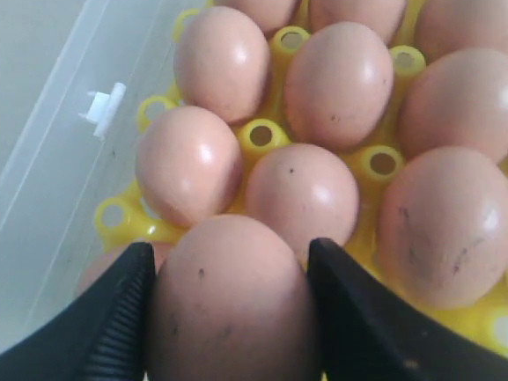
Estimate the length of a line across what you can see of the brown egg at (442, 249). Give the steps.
Actual size ≈ 5.2 cm
Edge pixels: (442, 148), (442, 307)
Size in pixels = 307 - 148 = 159 px
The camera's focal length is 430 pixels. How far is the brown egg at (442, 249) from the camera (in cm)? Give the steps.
Depth = focal length · actual size / size in pixels = 430 · 5.2 / 159 = 14.1 cm
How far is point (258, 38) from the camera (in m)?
0.174
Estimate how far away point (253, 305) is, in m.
0.090
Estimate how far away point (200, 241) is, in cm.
10.2
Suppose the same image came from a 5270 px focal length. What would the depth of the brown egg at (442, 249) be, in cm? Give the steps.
Depth = focal length · actual size / size in pixels = 5270 · 5.2 / 159 = 172.4 cm
